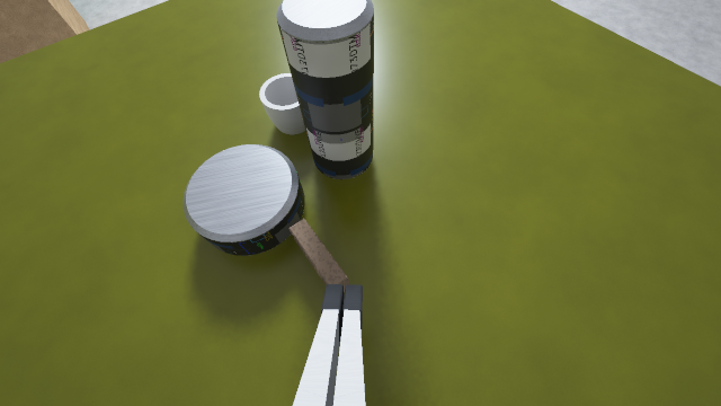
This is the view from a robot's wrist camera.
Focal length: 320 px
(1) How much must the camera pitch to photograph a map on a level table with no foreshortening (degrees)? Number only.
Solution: 29
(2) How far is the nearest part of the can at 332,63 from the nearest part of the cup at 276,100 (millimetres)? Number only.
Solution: 18
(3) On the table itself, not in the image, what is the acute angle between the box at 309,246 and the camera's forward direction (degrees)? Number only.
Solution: 34
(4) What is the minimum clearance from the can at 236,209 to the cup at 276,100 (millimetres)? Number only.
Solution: 34
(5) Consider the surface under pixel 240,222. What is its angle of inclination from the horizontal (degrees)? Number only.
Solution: 0
